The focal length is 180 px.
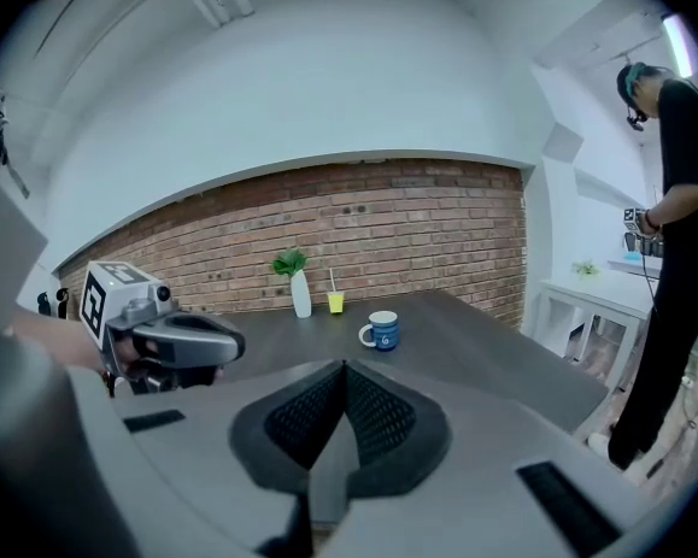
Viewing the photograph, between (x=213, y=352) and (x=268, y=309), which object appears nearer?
(x=213, y=352)

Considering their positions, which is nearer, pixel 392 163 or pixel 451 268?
pixel 392 163

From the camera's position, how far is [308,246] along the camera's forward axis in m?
0.861

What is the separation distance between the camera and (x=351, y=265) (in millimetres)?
885

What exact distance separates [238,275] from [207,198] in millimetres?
465

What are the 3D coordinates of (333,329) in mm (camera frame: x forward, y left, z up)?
(638, 56, -181)

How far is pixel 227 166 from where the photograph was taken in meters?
0.641

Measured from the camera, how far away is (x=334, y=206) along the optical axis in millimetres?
829

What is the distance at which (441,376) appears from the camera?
1.155 ft

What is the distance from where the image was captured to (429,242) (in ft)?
2.880

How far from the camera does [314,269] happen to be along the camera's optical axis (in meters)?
0.882

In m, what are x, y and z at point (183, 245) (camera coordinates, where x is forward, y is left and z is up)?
(0.827, 0.961, 0.187)

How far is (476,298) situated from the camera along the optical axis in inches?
37.23

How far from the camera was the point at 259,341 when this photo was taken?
0.590 meters

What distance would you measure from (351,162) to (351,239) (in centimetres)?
38.4

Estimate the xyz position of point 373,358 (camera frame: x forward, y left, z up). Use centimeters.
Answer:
(45.5, -6.3, -20.9)

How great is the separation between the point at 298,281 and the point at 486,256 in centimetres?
102.6

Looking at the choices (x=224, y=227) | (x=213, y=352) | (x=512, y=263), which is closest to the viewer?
(x=213, y=352)

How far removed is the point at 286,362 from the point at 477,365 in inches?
19.22

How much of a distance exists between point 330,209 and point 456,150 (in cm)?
66.7

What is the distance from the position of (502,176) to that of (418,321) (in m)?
1.040

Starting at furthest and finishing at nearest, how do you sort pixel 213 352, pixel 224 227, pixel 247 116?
pixel 224 227 → pixel 247 116 → pixel 213 352

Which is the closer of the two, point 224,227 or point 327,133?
point 327,133
